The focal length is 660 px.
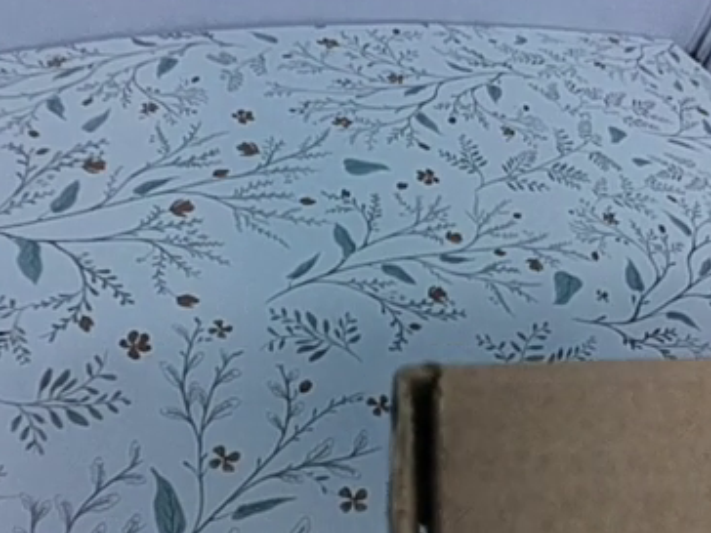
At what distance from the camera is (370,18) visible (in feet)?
2.062

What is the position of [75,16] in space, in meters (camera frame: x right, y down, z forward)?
(-0.242, -0.213, 0.512)

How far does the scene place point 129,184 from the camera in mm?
411

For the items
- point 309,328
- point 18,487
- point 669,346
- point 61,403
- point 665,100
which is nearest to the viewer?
point 18,487

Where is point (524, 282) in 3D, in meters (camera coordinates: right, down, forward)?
(0.106, 0.009, 0.410)

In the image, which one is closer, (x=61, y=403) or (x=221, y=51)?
(x=61, y=403)

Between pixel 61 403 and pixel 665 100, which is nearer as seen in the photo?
pixel 61 403

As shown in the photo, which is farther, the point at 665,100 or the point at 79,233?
the point at 665,100

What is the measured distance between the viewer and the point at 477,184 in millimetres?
471

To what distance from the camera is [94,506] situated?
26.9cm

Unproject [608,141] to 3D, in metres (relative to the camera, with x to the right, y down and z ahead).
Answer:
(0.222, -0.113, 0.555)

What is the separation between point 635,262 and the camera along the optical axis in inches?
17.56

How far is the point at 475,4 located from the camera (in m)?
0.658

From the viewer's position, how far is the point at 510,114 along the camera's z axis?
551mm

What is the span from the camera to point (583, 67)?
0.650 m

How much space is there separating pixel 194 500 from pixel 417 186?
0.265 metres

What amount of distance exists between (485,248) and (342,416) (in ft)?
0.529

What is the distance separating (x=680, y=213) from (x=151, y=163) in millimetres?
408

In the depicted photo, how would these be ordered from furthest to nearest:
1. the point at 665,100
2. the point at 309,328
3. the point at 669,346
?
the point at 665,100
the point at 669,346
the point at 309,328

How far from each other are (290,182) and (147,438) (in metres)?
0.203

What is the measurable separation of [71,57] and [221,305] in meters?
0.293

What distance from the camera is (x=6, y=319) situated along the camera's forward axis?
0.327 meters

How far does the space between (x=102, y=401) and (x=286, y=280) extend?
0.125 m
